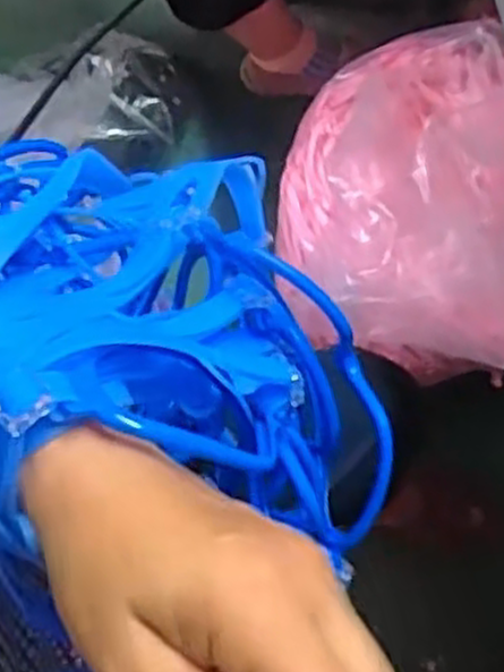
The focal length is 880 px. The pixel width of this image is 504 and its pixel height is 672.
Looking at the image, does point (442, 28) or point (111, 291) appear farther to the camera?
point (442, 28)

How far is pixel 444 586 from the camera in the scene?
40.22 inches

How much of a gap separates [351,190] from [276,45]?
0.470 m

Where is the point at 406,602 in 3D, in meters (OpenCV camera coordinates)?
(0.173, 0.294, 1.027)

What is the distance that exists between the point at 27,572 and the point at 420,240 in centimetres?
58.0

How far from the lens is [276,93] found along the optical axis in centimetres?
125.2

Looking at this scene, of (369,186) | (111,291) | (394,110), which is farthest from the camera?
(394,110)

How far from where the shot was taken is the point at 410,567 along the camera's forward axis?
101.9 centimetres

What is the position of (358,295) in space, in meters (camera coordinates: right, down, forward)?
(0.096, -0.039, 0.795)

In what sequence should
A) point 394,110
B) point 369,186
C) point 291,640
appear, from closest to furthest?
point 291,640 → point 369,186 → point 394,110

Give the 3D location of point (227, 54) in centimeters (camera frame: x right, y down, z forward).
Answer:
(-3.6, -40.6, 123.2)

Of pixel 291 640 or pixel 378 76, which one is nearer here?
pixel 291 640

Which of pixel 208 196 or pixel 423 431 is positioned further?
pixel 423 431

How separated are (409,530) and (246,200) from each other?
0.653 metres

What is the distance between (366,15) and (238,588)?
1.164m

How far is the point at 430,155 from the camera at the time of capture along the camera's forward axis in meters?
0.858

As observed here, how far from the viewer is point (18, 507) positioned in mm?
271

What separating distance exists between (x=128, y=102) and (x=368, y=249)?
0.456m

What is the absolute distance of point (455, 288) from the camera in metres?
0.815

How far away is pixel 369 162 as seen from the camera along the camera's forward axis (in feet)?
2.808

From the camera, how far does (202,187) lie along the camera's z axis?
1.309 ft

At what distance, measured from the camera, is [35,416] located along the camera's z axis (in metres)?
0.254

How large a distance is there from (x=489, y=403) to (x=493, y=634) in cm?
25.4
